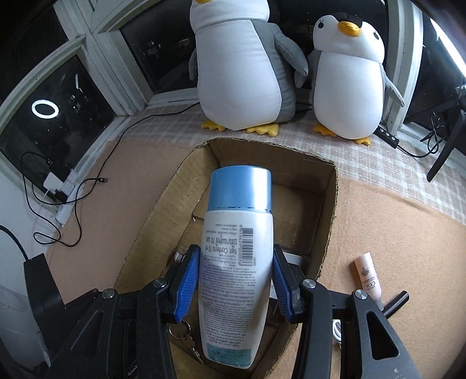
Operator: What's the minimum gripper opening that fits around the light-blue cap at pixel (240, 189)?
(1) 58 mm (2) 27 mm (3) 269 mm (4) 125 mm
Robot: (2)
Operator: At what distance from the camera does the pale pink cosmetic tube at pixel (367, 277) appear?
(1) 340 mm (2) 216 mm (3) 137 mm
Robot: (3)
Operator: What's your best estimate of how long the light-blue cap at pixel (240, 189) is?
(1) 74 mm (2) 39 mm
Robot: (2)
